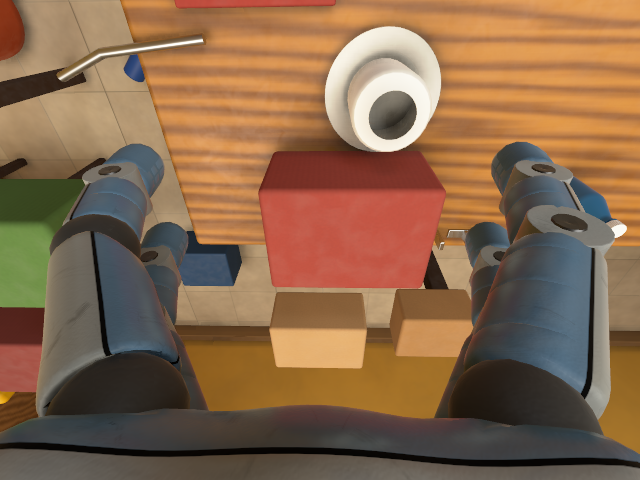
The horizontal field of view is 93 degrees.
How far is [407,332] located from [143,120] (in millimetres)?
1470

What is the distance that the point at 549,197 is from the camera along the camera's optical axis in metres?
0.082

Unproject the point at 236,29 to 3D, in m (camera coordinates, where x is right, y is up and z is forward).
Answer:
(-0.155, 0.390, 0.566)

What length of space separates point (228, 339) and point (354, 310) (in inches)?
66.04

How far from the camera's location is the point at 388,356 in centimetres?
218.8

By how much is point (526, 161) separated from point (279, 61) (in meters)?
0.606

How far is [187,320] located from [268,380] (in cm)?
78.9

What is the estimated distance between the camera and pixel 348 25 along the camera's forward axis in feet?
1.831

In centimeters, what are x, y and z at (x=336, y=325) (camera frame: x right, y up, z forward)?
(4.7, -24.4, 87.2)

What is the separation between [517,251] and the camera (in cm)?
6.8

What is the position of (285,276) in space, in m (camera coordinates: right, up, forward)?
(-0.075, -0.080, 0.667)

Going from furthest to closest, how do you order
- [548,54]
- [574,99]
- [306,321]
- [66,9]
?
[66,9] > [306,321] > [574,99] > [548,54]

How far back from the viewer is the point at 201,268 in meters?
1.698

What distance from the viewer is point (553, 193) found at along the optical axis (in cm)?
8.3

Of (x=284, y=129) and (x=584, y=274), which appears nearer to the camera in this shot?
(x=584, y=274)

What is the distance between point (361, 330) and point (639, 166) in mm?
767

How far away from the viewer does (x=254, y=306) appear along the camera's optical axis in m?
2.212

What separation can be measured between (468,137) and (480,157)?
6.1 cm

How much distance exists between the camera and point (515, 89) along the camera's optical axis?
614mm

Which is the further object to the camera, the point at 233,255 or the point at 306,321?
the point at 233,255

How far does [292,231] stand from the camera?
23.38 inches

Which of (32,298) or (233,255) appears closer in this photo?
(32,298)

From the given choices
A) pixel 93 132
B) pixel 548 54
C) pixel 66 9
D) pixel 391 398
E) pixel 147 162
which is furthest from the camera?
pixel 391 398
